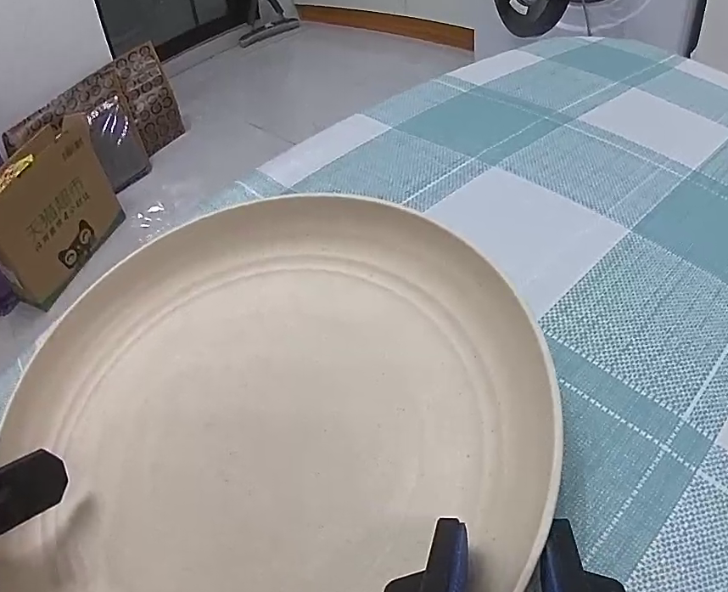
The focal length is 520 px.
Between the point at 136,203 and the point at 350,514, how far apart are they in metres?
1.329

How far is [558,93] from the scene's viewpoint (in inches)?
11.95

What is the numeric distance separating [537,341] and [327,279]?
3.46 inches

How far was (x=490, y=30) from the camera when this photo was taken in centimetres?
131.3

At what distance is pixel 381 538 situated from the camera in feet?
0.426

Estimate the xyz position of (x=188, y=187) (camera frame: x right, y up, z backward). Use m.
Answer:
(-0.455, 0.288, -1.263)

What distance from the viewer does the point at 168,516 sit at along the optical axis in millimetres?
151

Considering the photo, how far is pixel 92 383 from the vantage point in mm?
190

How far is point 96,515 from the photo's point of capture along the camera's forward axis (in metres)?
0.155

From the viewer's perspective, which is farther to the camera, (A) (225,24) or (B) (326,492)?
(A) (225,24)

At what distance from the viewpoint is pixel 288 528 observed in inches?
5.50

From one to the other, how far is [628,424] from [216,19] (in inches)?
95.22

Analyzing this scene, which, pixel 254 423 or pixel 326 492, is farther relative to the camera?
pixel 254 423

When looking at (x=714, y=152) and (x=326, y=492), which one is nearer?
(x=326, y=492)

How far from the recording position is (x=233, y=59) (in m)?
1.988

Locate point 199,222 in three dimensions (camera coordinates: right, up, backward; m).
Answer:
(-0.069, 0.032, -0.208)

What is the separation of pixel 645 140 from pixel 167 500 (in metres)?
0.286

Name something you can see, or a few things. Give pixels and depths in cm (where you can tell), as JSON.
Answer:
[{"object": "plate", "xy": [273, 433], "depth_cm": 16.3}, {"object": "cardboard box", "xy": [48, 228]}]
